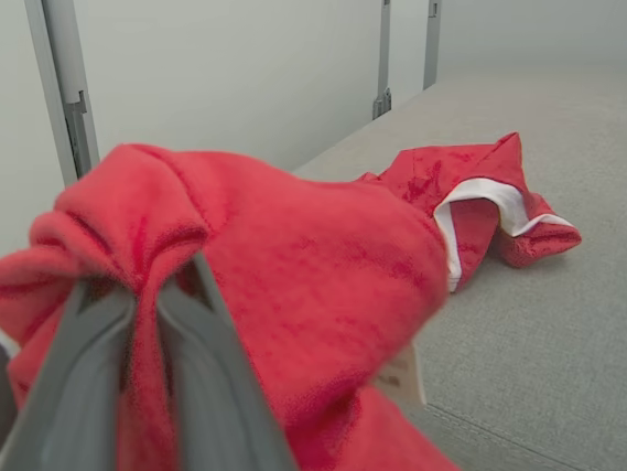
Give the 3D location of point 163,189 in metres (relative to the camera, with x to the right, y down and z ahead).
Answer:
(-0.025, -0.008, 0.090)

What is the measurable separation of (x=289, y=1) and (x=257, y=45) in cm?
14.0

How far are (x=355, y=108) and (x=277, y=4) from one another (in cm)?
50.1

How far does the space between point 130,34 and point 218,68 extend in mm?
235

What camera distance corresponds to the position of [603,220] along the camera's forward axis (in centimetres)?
63.6

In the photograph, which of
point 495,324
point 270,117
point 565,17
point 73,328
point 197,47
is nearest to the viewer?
point 73,328

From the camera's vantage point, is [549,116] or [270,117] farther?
[270,117]

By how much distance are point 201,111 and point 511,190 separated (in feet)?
1.989

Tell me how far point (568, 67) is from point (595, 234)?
2.319 ft

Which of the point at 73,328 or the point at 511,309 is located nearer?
the point at 73,328

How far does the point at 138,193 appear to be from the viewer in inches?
3.46

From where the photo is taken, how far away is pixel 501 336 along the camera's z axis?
1.604 ft

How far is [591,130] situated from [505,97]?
20.9cm

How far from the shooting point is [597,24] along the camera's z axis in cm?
126.8

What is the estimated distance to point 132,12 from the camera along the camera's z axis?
754mm

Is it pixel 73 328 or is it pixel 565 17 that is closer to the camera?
pixel 73 328

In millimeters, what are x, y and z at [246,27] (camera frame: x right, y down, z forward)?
(-122, -400, 1015)

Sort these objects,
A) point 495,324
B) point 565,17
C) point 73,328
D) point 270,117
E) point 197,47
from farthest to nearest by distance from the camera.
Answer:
point 565,17, point 270,117, point 197,47, point 495,324, point 73,328

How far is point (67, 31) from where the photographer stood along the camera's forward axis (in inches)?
26.14

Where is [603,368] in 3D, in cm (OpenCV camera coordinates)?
(20.3, 9.5, 46.4)

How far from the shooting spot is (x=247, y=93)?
107.8cm

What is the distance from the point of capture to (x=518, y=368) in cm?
46.4

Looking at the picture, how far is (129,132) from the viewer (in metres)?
0.805
